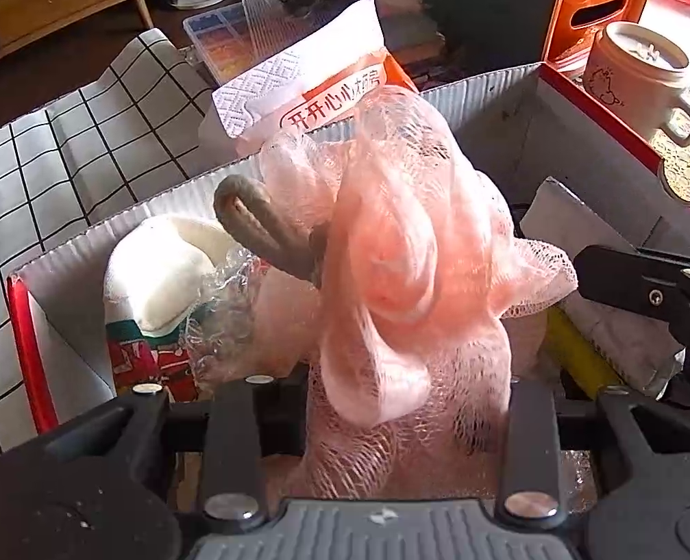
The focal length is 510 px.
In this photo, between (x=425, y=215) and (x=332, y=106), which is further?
(x=332, y=106)

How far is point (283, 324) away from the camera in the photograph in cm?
12.1

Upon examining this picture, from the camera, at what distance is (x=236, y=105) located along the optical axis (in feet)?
0.82

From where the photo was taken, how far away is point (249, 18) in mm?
381

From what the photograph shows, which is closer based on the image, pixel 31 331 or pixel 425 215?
pixel 425 215

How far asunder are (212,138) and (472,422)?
237 millimetres

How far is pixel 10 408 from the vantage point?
0.25 m

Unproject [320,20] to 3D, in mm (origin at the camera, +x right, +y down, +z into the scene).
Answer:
(-21, -196, 355)

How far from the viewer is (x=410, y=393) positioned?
3.79 inches

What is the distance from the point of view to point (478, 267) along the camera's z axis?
0.324 feet

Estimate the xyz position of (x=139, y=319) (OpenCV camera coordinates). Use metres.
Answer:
(-0.065, 0.013, 0.154)

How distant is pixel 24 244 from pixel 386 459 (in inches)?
12.48

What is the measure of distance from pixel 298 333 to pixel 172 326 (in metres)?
0.06

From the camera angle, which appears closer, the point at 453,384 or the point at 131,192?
the point at 453,384

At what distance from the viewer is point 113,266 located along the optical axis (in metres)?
0.16

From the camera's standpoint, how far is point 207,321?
0.14m

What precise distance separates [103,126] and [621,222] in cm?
38.1

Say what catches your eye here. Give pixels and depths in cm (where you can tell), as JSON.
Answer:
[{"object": "snack bag", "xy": [319, 85], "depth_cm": 27.1}, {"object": "pink mesh bath pouf", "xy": [408, 243]}, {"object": "red-edged box", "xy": [593, 106], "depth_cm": 22.0}]
